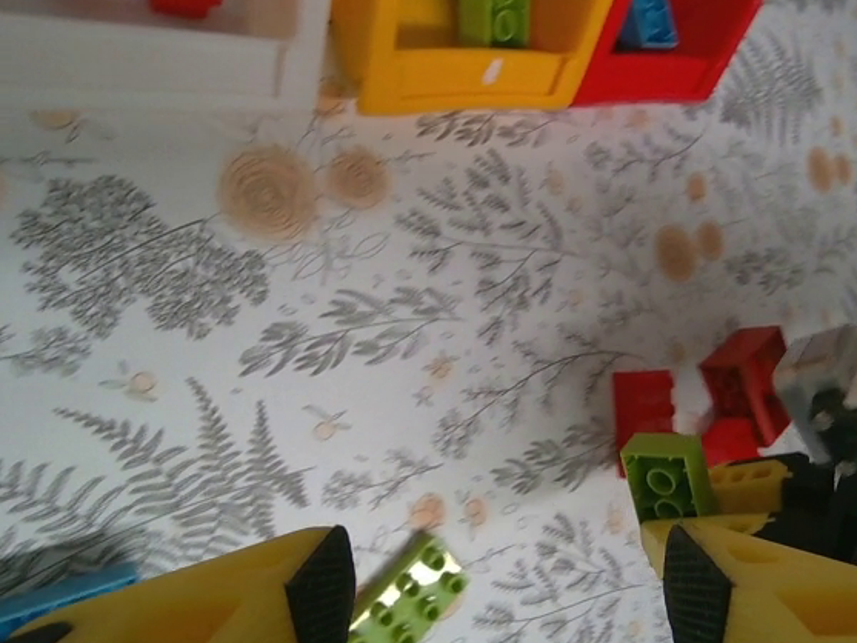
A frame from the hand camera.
In the wrist camera image, pointing straight at the blue lego at (648, 29) requires the gripper to move up.
The side of the gripper that the blue lego at (648, 29) is on is the right.
